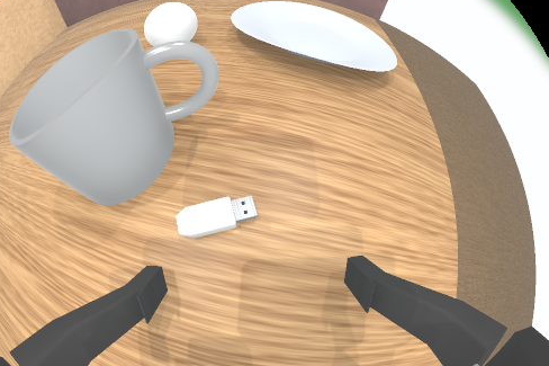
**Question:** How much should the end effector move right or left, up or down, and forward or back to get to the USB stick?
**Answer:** Left 20 mm, then up 27 mm, then forward 15 mm

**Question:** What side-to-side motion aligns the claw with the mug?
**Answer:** Left 61 mm

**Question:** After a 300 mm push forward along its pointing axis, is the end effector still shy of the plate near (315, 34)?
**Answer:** No

